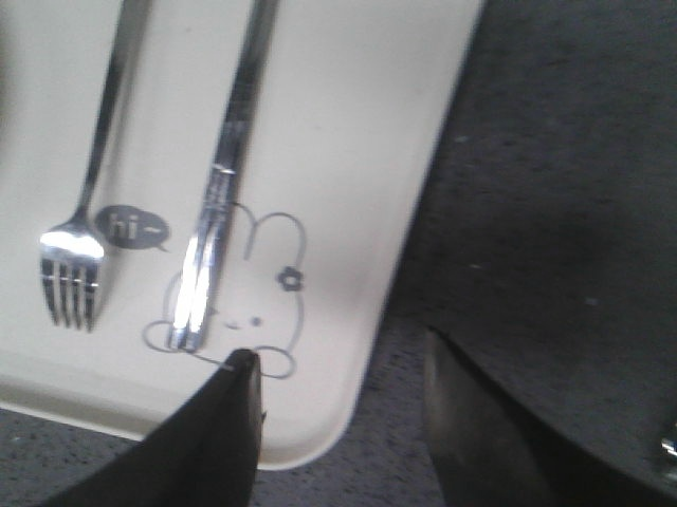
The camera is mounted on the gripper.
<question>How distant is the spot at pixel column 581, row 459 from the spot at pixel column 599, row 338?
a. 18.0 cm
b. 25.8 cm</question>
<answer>a.</answer>
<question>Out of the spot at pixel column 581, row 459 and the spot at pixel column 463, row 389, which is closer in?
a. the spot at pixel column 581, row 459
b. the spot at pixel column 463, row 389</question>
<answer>a.</answer>
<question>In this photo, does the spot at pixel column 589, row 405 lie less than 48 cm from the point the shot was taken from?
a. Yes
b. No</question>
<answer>a.</answer>
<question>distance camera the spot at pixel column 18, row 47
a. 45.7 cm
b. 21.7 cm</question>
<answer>b.</answer>
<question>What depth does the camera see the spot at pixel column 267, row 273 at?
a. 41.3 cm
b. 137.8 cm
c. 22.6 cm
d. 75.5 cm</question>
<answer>c.</answer>
